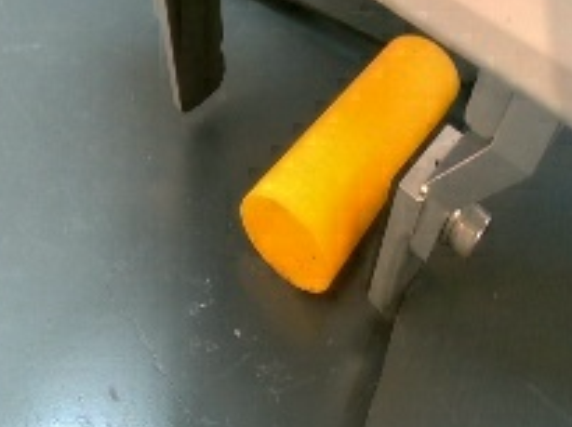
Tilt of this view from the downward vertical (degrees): 45°
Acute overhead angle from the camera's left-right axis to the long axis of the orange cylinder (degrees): 51°
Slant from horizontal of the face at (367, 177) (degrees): 31°
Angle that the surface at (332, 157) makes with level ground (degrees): 2°
